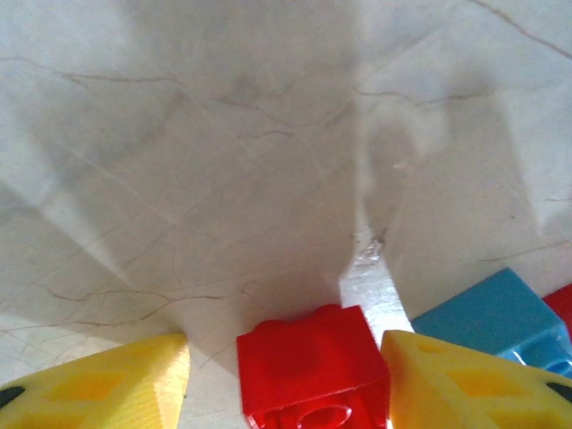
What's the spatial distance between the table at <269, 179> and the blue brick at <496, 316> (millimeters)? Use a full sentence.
A straight line from the table at <269, 179> to the blue brick at <496, 316> would be 70 mm long.
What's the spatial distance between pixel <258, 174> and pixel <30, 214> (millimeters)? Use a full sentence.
A straight line from pixel <258, 174> to pixel <30, 214> would be 42 mm long.
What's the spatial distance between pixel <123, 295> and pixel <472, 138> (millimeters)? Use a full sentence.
A straight line from pixel <123, 295> to pixel <472, 138> would be 81 mm long.
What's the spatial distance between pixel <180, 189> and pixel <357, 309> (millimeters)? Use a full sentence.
A straight line from pixel <180, 189> to pixel <357, 309> would be 52 mm long.
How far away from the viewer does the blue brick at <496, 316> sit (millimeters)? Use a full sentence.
The distance between the lens and the blue brick at <496, 316> is 90 mm.
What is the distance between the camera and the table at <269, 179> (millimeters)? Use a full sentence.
The range from the camera to the table at <269, 179> is 67 mm.
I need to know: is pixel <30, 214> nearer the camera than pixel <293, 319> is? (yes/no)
yes
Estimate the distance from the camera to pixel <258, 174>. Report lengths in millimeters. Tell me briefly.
Pixel <258, 174> sits 66 mm from the camera.
